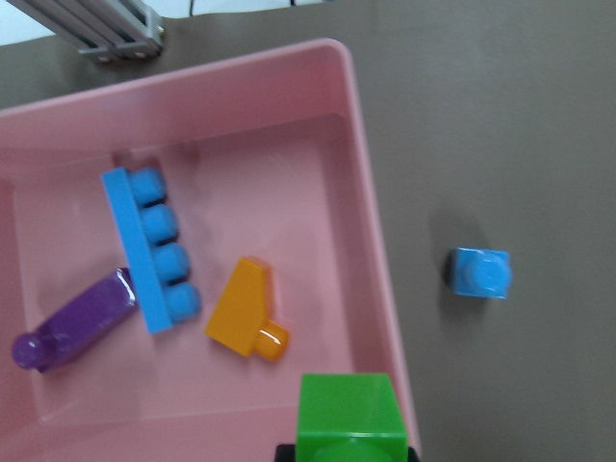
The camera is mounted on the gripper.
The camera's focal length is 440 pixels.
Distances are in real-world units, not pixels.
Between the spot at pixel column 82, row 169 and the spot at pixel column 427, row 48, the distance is 303 millimetres.
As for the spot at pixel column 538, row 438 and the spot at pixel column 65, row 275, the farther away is the spot at pixel column 65, row 275.
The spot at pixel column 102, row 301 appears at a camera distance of 342 millimetres.
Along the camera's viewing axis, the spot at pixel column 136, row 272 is 337 millimetres out.
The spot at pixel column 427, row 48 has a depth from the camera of 348 millimetres.
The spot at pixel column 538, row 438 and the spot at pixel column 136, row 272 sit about 319 millimetres from each other.
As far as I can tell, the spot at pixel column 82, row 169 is 382 millimetres from the camera.
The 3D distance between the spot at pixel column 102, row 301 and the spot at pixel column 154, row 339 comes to 53 millimetres.
